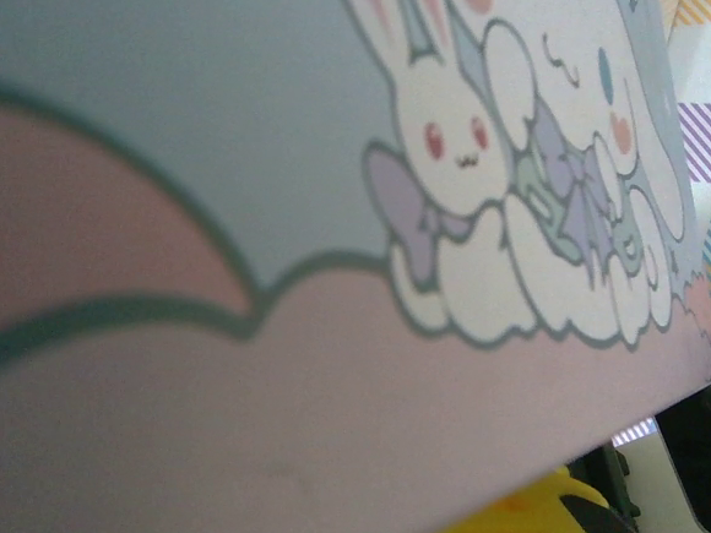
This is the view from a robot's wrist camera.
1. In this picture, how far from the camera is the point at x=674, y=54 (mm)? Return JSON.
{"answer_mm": 575}
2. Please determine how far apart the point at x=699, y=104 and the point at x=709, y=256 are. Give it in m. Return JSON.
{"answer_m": 0.174}
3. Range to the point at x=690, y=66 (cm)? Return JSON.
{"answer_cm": 56.5}
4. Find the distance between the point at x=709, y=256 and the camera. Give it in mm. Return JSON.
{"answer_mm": 557}
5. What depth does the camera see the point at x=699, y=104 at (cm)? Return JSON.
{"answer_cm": 56.0}
